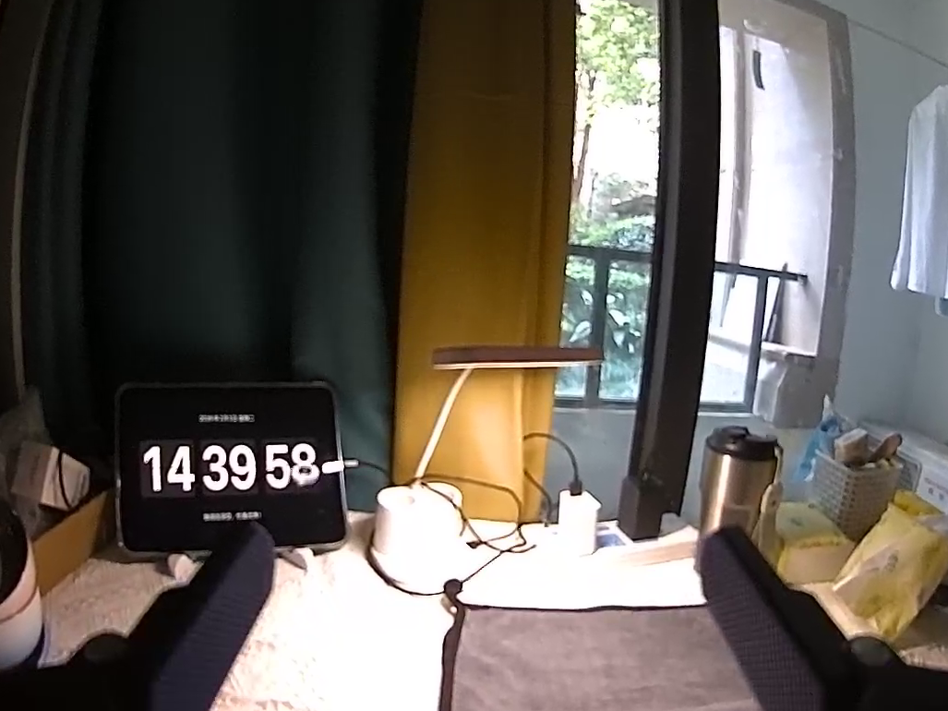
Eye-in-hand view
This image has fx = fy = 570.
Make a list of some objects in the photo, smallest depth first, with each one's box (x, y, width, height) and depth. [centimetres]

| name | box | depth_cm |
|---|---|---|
| white power adapter | [11, 441, 79, 71] | 39.2 |
| yellow plastic package | [775, 502, 80, 85] | 53.6 |
| black tablet clock | [115, 383, 231, 170] | 53.8 |
| white desk lamp | [371, 345, 232, 249] | 57.3 |
| white power adapter | [557, 489, 43, 67] | 57.3 |
| white plastic basket | [811, 453, 90, 90] | 58.2 |

